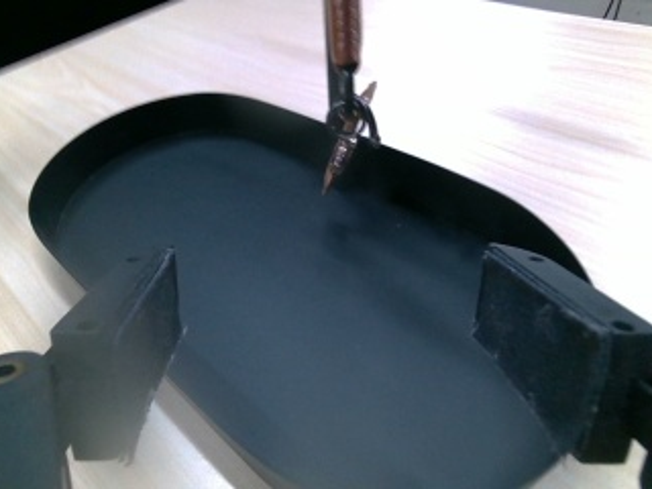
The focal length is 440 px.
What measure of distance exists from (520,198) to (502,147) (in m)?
0.048

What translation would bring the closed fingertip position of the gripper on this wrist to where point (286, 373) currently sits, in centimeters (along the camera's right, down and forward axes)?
(-1.6, 4.5, 7.0)

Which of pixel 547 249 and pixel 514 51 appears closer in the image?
pixel 547 249

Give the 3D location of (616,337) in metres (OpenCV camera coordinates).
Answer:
(0.043, 0.014, 0.070)

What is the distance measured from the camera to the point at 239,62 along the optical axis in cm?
38.2

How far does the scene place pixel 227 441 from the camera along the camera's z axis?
15.7 centimetres

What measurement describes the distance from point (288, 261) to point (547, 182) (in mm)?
155

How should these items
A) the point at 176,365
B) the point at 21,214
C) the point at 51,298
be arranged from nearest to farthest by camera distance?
the point at 176,365 → the point at 51,298 → the point at 21,214

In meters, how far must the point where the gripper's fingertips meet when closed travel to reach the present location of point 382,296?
0.099

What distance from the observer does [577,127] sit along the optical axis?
297mm

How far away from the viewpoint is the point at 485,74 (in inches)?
13.79

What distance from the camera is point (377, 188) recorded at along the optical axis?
253mm

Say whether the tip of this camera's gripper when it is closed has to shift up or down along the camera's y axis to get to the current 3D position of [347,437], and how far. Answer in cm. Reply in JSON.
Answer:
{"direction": "down", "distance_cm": 6.3}

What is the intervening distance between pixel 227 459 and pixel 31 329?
4.70 inches

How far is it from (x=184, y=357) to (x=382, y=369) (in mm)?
85

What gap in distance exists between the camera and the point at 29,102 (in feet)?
1.160

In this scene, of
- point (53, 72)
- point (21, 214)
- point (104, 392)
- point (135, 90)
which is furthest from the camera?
point (53, 72)

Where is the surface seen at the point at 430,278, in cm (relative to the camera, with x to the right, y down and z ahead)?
(4.9, 1.6, 21.3)

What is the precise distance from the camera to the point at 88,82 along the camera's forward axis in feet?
1.217

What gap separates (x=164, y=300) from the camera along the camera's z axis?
8.8 centimetres

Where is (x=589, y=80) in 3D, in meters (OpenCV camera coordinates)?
(0.190, -0.119, 0.336)

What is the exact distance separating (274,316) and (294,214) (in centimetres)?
6.7

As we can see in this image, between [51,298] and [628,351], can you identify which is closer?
[628,351]

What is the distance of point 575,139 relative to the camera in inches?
11.34

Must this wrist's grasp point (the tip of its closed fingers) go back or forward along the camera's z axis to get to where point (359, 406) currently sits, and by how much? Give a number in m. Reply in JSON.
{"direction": "forward", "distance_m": 0.060}

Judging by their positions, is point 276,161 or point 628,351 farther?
point 276,161

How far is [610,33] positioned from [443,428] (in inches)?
14.89
